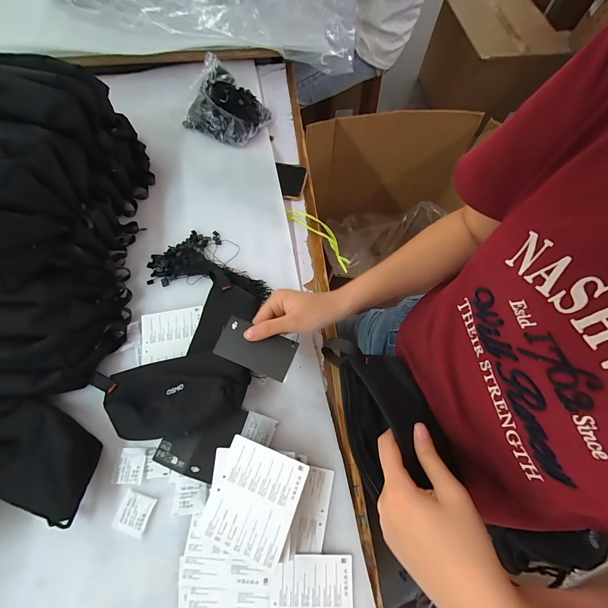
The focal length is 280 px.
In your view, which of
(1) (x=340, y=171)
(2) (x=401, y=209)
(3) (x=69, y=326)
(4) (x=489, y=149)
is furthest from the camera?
(2) (x=401, y=209)

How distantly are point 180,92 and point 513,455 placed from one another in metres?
0.788

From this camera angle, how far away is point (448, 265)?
1.171 ft

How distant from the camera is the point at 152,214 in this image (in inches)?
20.05

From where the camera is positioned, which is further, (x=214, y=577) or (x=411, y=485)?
(x=214, y=577)

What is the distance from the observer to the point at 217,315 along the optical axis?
15.81 inches

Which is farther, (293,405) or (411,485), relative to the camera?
(293,405)

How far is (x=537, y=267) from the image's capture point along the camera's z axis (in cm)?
20.0

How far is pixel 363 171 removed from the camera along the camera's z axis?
1046 mm

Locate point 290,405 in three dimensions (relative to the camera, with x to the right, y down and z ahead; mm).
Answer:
(-18, 137, 381)

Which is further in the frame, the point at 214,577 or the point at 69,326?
the point at 69,326

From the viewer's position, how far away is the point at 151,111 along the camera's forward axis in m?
0.588

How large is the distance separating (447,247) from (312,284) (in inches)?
7.92

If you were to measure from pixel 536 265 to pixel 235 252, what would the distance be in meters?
0.398

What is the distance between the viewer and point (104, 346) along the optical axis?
0.397m

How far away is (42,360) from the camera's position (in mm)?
356

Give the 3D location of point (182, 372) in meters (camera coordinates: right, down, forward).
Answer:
(-0.156, 0.087, 0.360)

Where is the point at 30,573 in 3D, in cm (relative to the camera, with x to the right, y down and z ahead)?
(-31.2, 30.8, 32.2)

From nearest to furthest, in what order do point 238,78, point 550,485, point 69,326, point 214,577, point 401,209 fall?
point 550,485, point 214,577, point 69,326, point 238,78, point 401,209

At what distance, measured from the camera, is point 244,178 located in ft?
1.722

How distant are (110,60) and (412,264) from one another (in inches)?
29.98

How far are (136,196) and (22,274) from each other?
0.231 meters

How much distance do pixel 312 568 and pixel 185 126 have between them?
757mm
